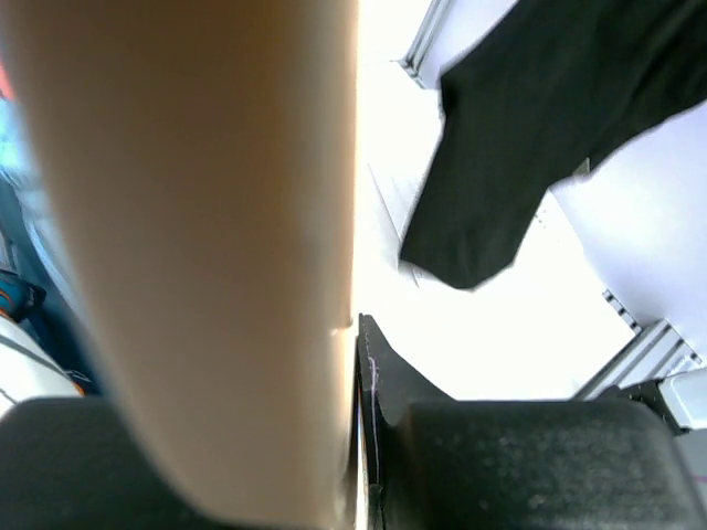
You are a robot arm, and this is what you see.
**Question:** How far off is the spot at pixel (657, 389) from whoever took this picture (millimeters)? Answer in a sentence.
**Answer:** Measured from the camera, the spot at pixel (657, 389) is 476 millimeters away.

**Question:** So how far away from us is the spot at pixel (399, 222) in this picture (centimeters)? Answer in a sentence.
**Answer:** The depth of the spot at pixel (399, 222) is 67.6 centimeters.

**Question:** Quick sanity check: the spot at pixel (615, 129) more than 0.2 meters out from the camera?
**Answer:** Yes

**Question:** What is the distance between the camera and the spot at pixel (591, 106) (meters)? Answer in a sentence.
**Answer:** The distance between the lens and the spot at pixel (591, 106) is 0.388 meters.

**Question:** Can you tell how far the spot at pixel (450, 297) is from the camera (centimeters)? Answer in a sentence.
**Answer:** From the lens, the spot at pixel (450, 297) is about 63.7 centimeters away.

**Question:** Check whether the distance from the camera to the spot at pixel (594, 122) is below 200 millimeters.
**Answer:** No

